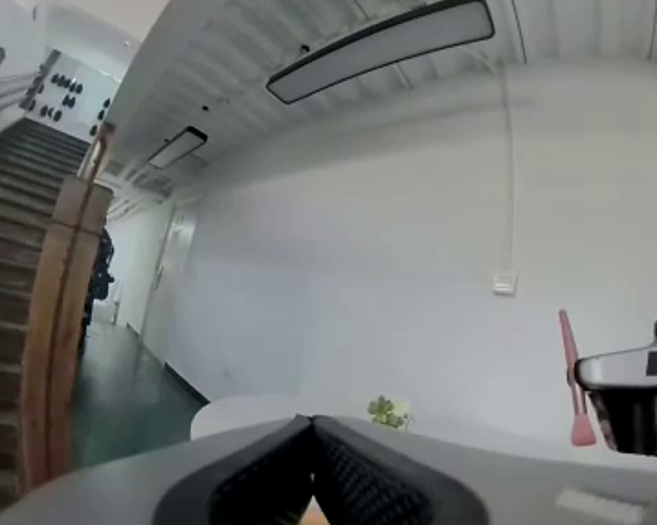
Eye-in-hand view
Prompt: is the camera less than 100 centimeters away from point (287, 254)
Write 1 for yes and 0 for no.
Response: 0

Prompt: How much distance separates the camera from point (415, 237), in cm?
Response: 141.6 centimeters.

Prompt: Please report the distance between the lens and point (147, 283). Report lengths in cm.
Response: 363.3 centimeters.

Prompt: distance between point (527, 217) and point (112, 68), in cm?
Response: 689.3 centimeters.

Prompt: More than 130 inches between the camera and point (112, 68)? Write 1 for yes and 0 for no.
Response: 1

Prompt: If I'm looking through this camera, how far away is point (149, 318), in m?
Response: 3.377 meters.

